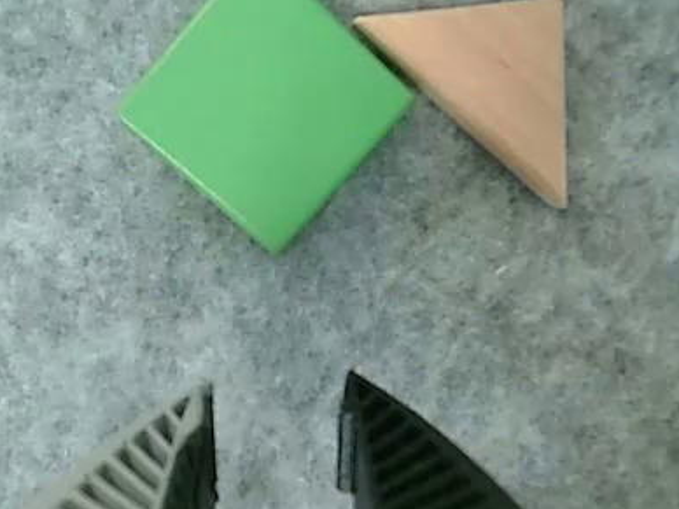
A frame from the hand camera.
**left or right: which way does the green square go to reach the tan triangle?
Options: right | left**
right

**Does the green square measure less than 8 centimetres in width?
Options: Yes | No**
Yes

